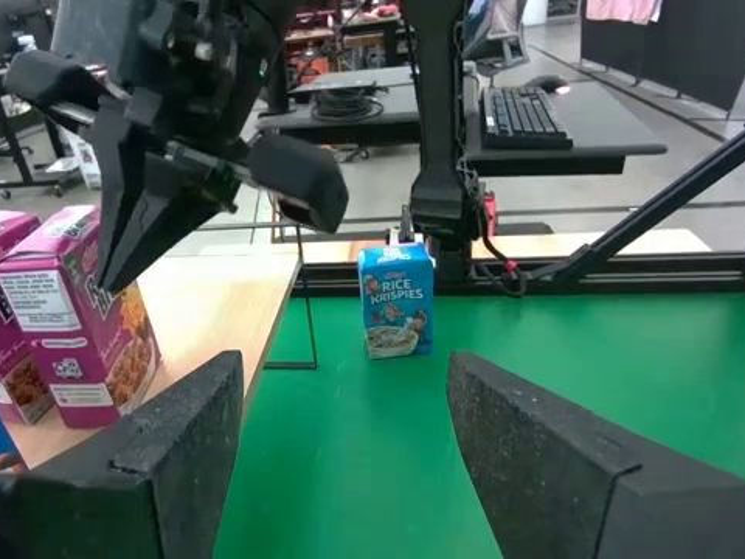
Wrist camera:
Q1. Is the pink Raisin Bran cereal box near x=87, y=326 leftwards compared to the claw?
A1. Yep.

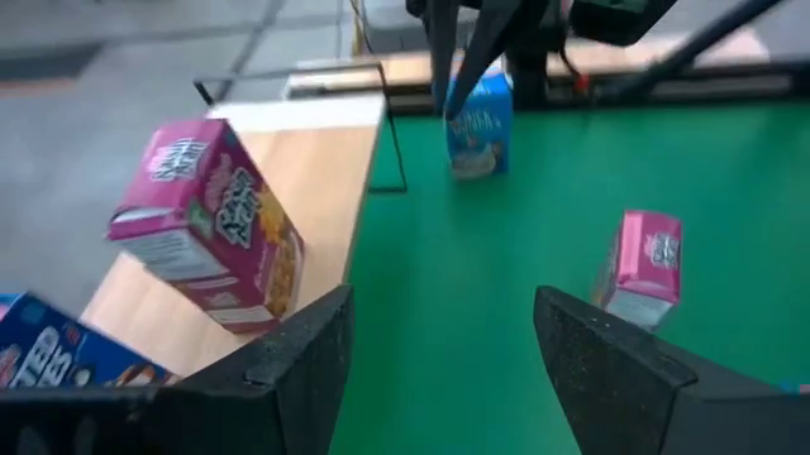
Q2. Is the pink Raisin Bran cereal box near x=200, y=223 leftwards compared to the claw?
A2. Yep.

